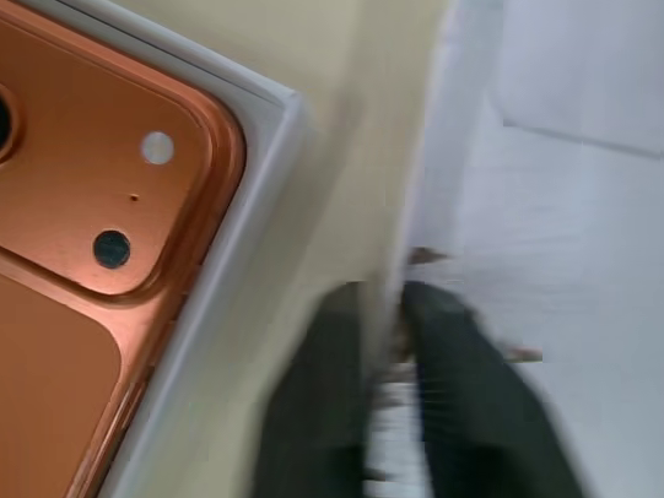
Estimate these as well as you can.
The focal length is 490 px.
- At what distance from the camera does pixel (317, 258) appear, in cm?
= 10.9
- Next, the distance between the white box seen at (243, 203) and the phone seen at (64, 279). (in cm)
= 3.7
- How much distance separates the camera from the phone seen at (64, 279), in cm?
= 9.3
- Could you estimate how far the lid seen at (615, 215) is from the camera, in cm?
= 10.8
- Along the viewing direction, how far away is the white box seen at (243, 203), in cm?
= 9.5
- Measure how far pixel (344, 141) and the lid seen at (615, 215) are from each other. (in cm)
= 6.3
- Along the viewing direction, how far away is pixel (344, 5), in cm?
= 10.9
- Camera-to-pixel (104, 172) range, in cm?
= 9.2
